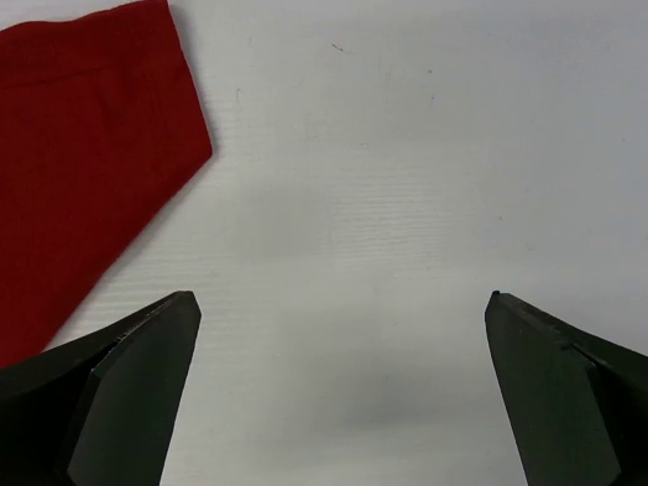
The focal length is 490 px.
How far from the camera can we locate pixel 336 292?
0.242 meters

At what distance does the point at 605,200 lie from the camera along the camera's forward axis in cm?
24.9

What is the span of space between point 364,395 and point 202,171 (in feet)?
0.447

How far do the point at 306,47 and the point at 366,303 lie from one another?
131 mm

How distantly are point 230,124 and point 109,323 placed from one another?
4.43 inches

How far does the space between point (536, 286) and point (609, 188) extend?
0.213 feet

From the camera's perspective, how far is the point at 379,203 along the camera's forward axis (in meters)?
0.243

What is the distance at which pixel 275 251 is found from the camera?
24.1 centimetres

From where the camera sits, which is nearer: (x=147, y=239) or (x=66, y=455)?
(x=66, y=455)

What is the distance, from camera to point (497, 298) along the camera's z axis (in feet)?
0.450

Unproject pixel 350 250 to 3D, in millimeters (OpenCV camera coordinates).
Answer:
(13, 4, 242)

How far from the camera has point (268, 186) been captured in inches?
9.46

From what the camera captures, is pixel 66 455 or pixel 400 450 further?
pixel 400 450

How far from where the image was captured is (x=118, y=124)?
23.6cm

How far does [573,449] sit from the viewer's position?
9.1cm

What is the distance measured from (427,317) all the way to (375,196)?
0.066 m

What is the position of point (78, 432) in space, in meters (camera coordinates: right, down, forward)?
(-0.043, 0.033, 0.087)

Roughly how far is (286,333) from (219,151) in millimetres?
95

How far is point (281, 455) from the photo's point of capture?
9.49 inches

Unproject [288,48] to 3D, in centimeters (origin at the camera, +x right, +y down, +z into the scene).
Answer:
(-1.7, -9.6, 24.0)

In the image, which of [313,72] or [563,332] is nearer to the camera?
[563,332]
